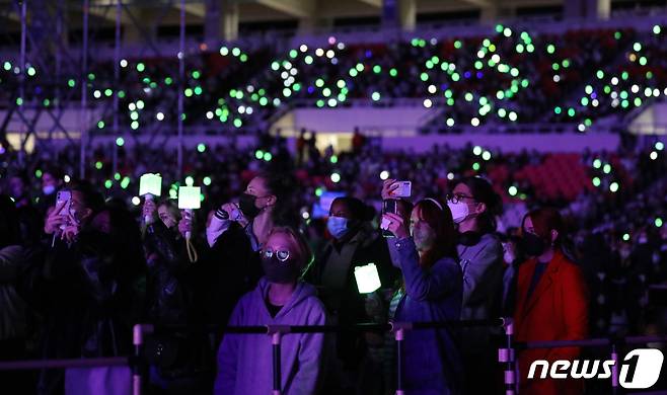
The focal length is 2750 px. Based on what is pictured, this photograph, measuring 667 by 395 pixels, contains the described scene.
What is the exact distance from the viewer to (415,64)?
7400cm

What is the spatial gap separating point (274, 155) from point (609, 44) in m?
13.3

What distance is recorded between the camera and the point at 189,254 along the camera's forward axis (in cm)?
1622

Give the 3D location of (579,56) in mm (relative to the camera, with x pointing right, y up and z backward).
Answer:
(6341, 3648, -70875)

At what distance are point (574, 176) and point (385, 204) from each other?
43.6 metres

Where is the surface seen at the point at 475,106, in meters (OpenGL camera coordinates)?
(3.47, 2.21, -66.87)

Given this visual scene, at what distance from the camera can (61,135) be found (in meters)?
73.1

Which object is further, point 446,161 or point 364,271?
point 446,161

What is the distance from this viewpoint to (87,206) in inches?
565

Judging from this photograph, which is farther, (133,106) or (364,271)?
(133,106)

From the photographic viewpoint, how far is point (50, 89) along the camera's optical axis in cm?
4134

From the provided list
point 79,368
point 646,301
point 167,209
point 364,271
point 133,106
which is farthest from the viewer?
point 133,106

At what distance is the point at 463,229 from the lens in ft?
51.1

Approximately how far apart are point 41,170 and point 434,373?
3041cm

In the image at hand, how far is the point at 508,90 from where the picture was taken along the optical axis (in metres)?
68.9

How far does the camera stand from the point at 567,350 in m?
14.9

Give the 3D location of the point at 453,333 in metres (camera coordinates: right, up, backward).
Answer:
(0.60, -0.68, -13.73)

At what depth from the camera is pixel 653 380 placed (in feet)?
53.7

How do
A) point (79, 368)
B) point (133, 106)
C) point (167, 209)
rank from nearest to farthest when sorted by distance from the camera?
point (79, 368)
point (167, 209)
point (133, 106)

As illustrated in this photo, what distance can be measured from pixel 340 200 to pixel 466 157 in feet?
134

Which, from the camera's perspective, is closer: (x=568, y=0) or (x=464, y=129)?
(x=464, y=129)

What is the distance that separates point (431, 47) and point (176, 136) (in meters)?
9.72

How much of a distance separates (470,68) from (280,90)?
6.55 metres
